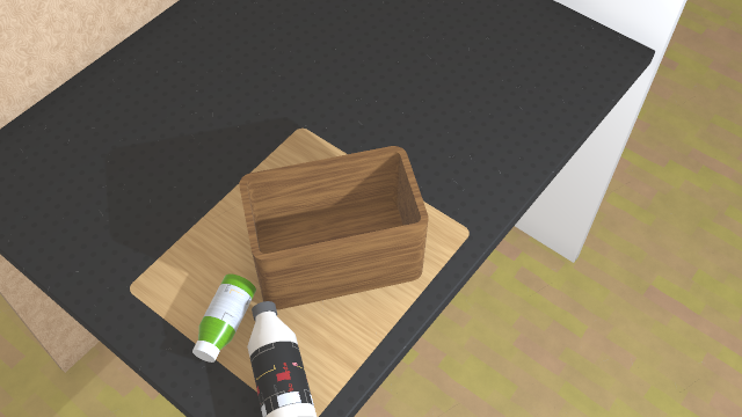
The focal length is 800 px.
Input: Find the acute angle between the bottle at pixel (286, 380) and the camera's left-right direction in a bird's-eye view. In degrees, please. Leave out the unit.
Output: 74
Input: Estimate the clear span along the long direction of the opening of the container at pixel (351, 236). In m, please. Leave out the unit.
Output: 0.197
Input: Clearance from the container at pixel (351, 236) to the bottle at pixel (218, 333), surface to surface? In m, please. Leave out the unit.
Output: 0.006
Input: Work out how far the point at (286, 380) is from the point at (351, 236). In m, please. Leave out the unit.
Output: 0.182
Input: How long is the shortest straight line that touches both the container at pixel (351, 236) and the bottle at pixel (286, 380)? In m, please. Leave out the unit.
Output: 0.008
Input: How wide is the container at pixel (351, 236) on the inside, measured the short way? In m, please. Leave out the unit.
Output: 0.112
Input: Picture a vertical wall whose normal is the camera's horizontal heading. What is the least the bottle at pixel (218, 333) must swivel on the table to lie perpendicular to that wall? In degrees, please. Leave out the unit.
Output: 19
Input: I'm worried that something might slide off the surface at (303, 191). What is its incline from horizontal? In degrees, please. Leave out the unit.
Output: 90
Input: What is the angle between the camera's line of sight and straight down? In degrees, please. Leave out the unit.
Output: 34
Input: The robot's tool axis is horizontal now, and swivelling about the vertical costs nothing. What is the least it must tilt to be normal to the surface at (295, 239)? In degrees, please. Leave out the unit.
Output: 90
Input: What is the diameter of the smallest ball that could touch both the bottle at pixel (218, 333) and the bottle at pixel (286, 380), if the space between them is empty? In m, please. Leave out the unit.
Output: 0.011
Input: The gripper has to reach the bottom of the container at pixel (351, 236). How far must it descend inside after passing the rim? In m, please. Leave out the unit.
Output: 0.117
